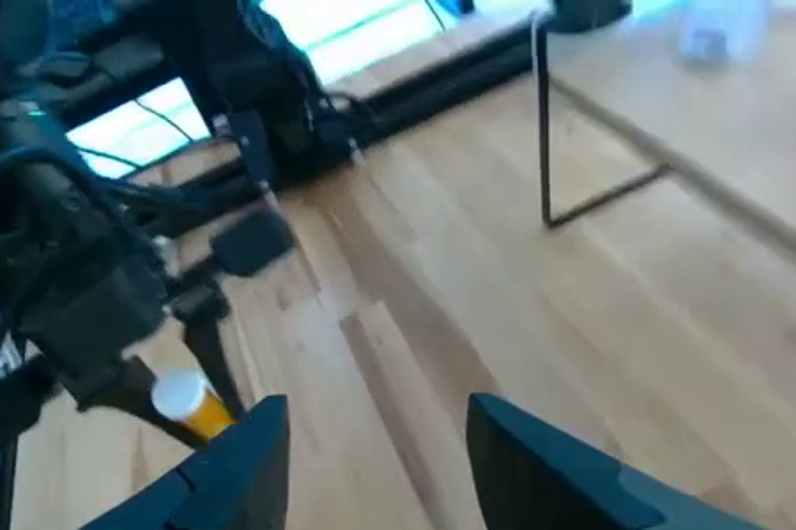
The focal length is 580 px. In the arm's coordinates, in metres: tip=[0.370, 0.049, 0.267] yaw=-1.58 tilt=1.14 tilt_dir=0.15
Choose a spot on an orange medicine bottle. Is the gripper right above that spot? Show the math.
Orange medicine bottle: at (191, 405)
Going straight down, the gripper lands: below the picture
Error right in the picture ≈ -0.120 m
Error up in the picture ≈ 0.097 m
Picture right, in the arm's axes = (cos(yaw), sin(yaw)) = (cos(-1.58), sin(-1.58)) = (-0.009, -1.000)
Picture up, in the arm's axes = (-sin(yaw), cos(yaw)) = (1.000, -0.009)
Move = error right × picture right + error up × picture up = -0.120 × (-0.009, -1.000) + 0.097 × (1.000, -0.009) = (0.098, 0.119) m
New position = tip + move = (0.370, 0.049) + (0.098, 0.119) = (0.468, 0.168) m
Distance to move = √(0.098² + 0.119²) = 0.154 m
Lined up (within 0.02 m)? 0.154 ≥ 0.02, so no
